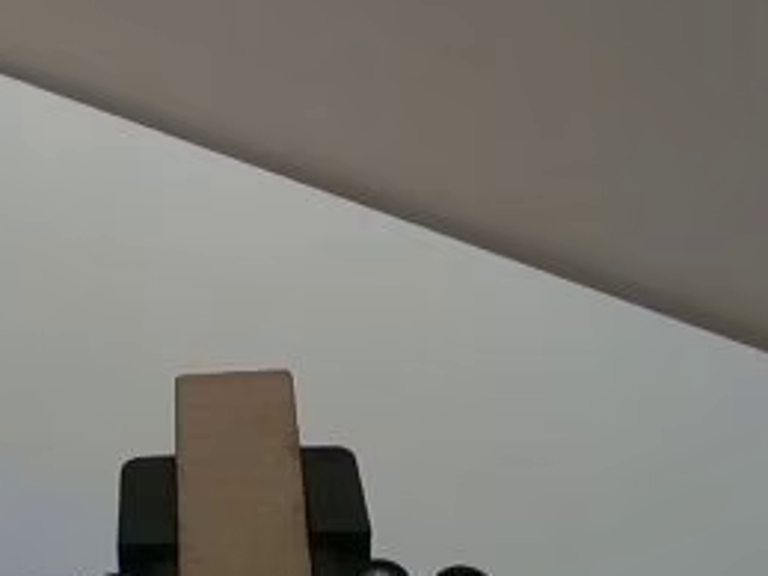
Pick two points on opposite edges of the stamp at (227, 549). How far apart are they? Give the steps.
True size ~ 1.7 cm
Edges: (177, 552), (314, 546)
Apparent size = sqrt((314 - 177)**2 + (552 - 546)**2) = 137 px
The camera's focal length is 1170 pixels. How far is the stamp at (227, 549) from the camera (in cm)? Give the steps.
Distance = focal length * true size / apparent size = 1170 * 1.7 / 137 = 14.5 cm
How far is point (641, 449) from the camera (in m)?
0.375
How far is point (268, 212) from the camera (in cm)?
46.3
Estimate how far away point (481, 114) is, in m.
0.435
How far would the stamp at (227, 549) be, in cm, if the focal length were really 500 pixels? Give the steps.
Distance = focal length * true size / apparent size = 500 * 1.7 / 137 = 6.2 cm
